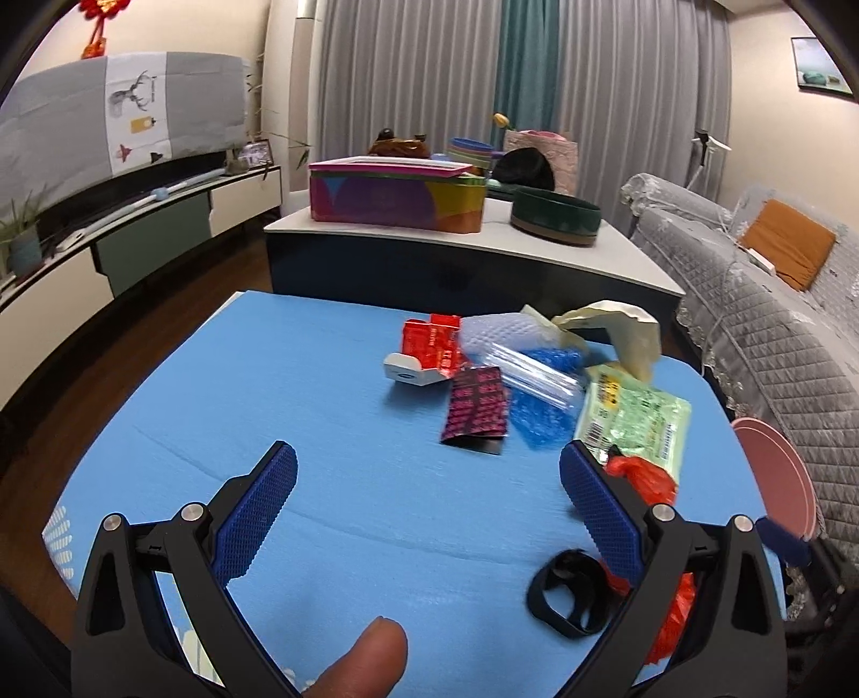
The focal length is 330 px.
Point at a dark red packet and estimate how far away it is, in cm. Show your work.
Position in the image: (475, 411)
Opposite edges: (470, 449), (488, 366)
Span in the image = √((488 - 470)² + (449 - 366)²) = 85 px
Physical span ≈ 7.7 cm
Distance from the camera = focal length · physical span / span in the image = 330 · 7.7 / 85 = 29.9 cm
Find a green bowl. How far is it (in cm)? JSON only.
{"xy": [555, 214], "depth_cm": 40.2}
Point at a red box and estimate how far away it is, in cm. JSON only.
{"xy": [435, 343], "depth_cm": 33.8}
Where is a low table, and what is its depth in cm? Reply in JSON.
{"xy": [617, 257], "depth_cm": 41.5}
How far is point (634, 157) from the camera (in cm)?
160.8
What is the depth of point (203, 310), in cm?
102.1
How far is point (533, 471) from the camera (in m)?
0.249
